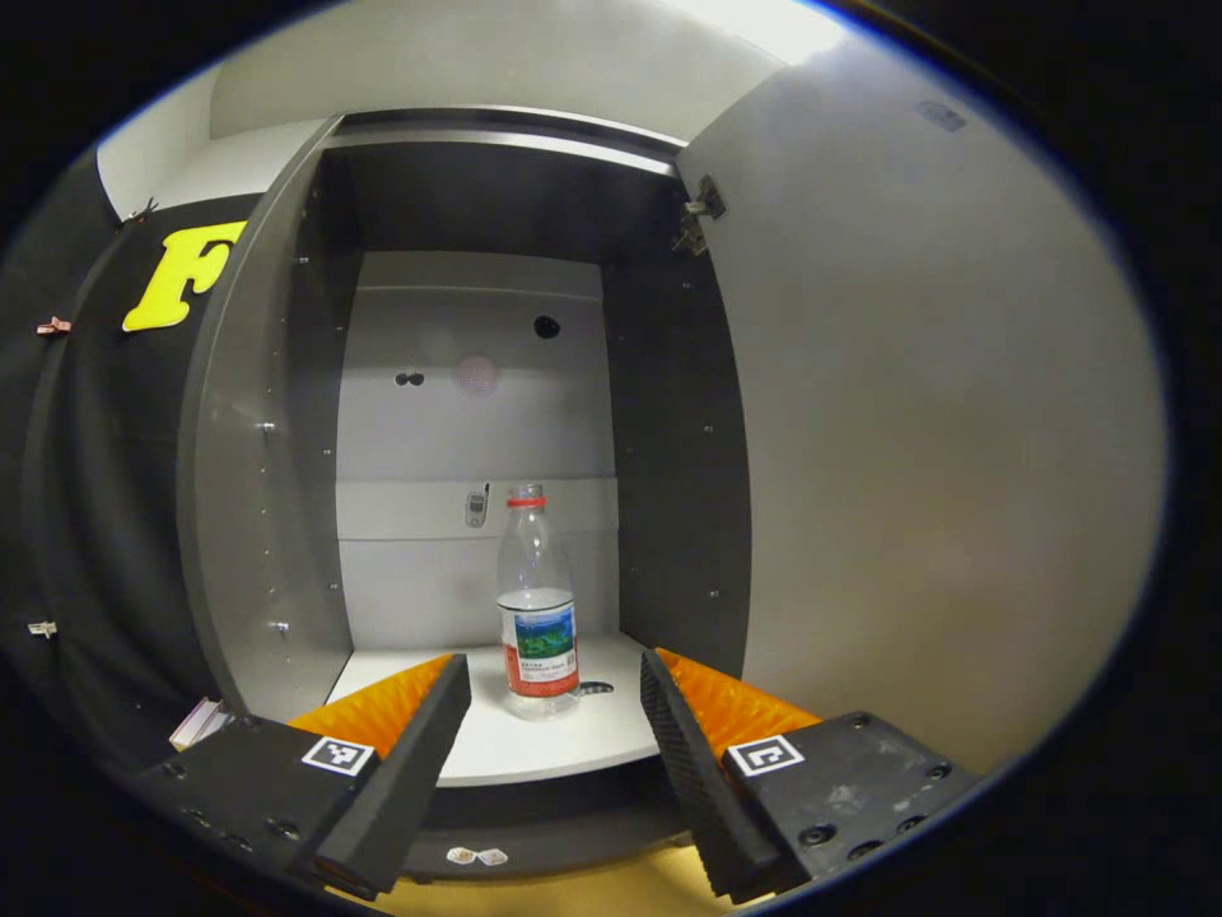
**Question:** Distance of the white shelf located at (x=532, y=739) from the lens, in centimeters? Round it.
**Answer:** around 25 centimeters

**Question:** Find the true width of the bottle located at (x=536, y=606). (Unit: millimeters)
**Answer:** around 58 millimeters

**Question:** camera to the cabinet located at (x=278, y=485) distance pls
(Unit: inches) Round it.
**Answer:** around 10 inches

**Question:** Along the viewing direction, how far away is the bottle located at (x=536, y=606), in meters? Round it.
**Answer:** around 0.29 meters

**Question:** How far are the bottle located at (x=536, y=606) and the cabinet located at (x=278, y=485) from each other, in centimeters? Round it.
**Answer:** around 22 centimeters

